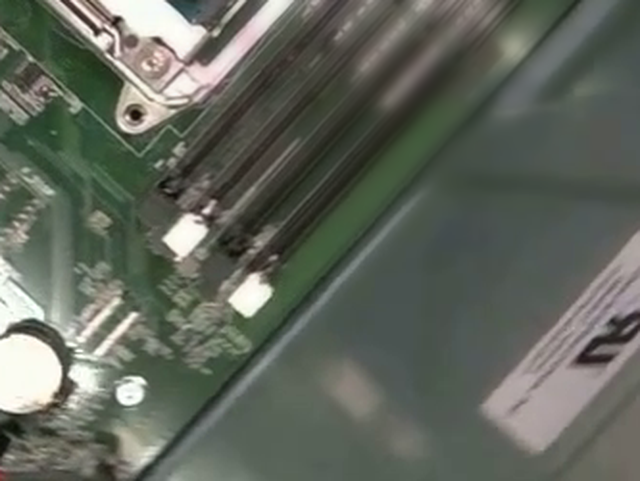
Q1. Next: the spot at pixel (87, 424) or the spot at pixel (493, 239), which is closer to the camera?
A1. the spot at pixel (493, 239)

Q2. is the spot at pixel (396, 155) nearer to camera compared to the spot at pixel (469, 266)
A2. nope

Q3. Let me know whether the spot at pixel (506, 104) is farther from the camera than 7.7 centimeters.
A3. yep

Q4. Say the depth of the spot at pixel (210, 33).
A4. 18.2 centimeters

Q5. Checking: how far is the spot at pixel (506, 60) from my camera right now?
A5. 19.9 centimeters

